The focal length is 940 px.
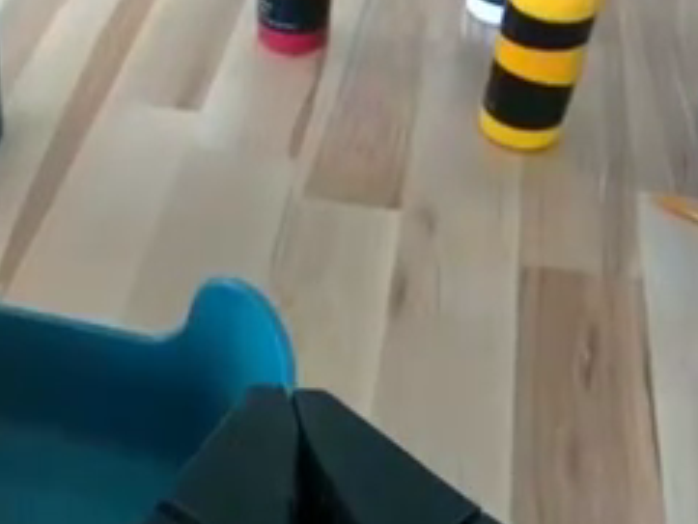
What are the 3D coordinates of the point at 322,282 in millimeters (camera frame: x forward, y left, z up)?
(340, 10, -7)

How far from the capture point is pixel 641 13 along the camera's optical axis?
0.477m

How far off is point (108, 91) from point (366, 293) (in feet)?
0.520

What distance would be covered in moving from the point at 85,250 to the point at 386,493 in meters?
0.282

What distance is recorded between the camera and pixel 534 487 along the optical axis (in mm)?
289

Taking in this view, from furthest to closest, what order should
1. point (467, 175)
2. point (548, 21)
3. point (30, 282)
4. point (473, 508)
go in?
point (467, 175)
point (548, 21)
point (30, 282)
point (473, 508)

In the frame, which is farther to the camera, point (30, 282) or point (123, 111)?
point (123, 111)

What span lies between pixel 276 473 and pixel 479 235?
0.942 feet

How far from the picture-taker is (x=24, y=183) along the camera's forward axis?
0.363 metres

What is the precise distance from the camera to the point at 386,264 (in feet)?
1.144

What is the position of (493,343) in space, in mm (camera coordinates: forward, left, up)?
(327, -47, -28)

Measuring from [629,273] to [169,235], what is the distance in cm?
16.8

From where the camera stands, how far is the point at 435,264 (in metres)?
0.351

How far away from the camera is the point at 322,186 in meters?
0.375

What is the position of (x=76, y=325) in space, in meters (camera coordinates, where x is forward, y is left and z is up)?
(0.249, 0.075, -0.017)

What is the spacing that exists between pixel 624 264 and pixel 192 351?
0.181 m

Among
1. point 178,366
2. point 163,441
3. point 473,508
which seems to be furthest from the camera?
point 163,441

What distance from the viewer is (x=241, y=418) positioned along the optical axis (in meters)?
0.094

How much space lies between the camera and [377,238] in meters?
0.357

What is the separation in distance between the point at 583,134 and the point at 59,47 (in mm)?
237

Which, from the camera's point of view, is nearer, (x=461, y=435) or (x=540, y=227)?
(x=461, y=435)

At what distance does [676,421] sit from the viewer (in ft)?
1.021

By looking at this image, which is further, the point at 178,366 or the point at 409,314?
the point at 409,314
